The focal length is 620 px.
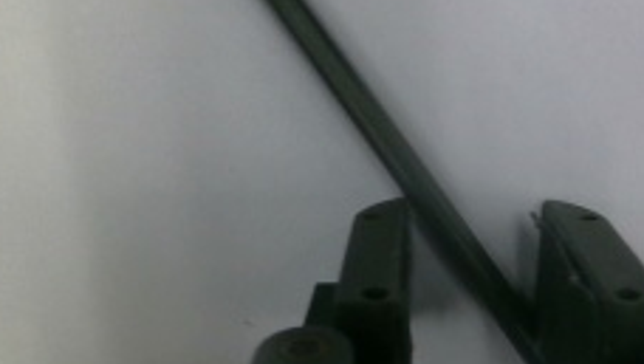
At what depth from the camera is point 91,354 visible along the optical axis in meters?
0.120

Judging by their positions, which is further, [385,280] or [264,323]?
[264,323]

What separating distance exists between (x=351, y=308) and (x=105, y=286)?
65 millimetres

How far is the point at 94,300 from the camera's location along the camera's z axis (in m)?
0.119

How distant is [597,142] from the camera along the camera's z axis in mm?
99

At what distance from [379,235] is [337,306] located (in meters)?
0.015

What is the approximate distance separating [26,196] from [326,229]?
0.177ft

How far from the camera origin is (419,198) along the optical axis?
104 millimetres

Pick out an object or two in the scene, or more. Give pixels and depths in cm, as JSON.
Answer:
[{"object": "handle", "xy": [346, 88], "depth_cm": 10.3}]

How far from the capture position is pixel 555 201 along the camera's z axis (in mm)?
99

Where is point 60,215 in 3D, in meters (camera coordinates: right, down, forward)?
(-0.046, 0.006, 0.118)

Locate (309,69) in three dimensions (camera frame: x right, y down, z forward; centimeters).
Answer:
(-0.2, -1.9, 10.7)

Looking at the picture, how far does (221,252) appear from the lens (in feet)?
0.371

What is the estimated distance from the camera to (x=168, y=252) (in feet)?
0.377

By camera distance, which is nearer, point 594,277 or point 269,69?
point 594,277

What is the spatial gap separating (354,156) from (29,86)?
2.26 inches

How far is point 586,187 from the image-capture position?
10.0 centimetres
